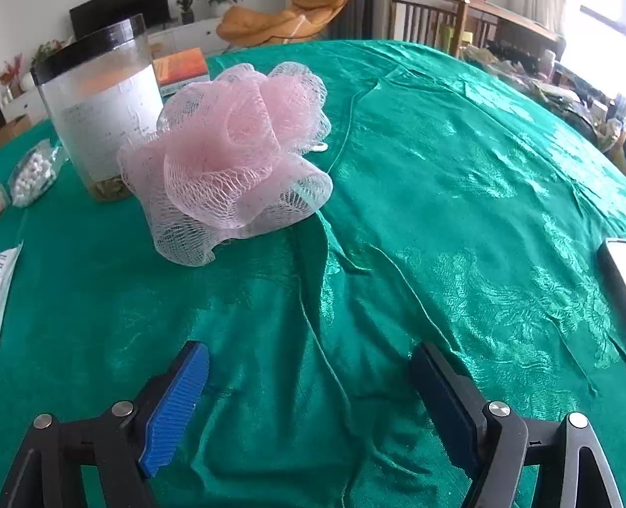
How far is the spot at pixel (442, 350) from me, looking through this camera?
=> About 10.9 cm
So is the jar near (99, 104) further from the camera than 5.9 cm, would you say? True or false?
=> True
Now find how far the jar near (99, 104) is from the spot at pixel (351, 364).
=> About 18.3 cm
